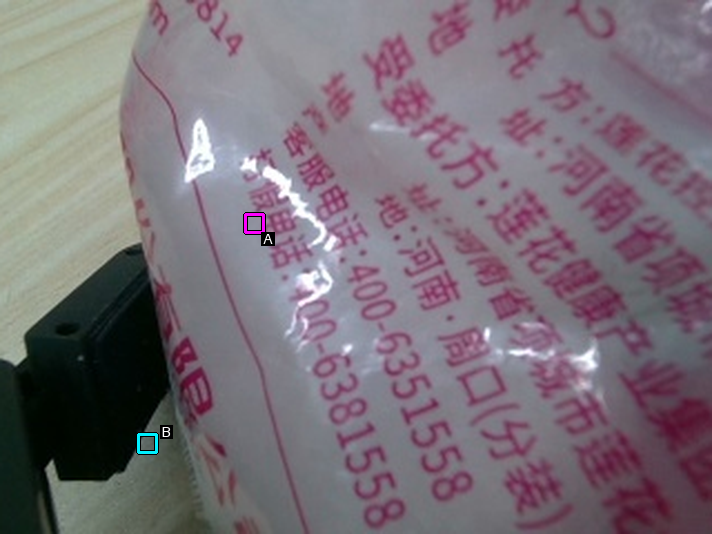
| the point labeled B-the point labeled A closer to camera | point labeled A |
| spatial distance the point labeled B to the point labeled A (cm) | 5.5 |
